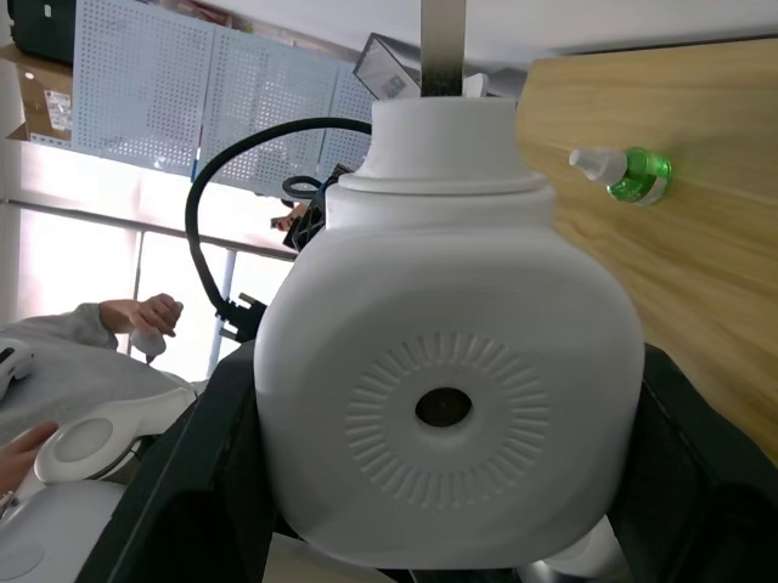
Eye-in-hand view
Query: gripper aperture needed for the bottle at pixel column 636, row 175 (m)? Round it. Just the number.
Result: 0.04
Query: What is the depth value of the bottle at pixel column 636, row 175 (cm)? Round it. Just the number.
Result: 39
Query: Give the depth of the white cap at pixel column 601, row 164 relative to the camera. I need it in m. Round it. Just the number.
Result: 0.39
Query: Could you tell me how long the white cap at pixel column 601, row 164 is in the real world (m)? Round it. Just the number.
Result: 0.04
